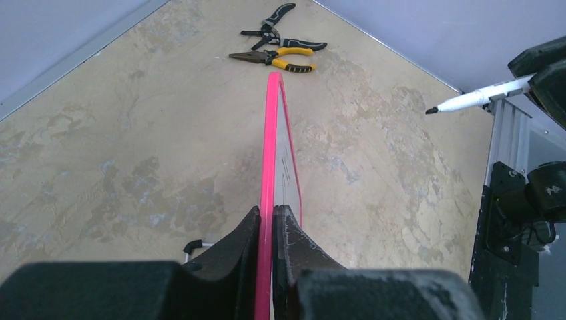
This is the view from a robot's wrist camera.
the marker left-right relation to gripper: Right.
forward fingertip travel left to the marker: 2.6 in.
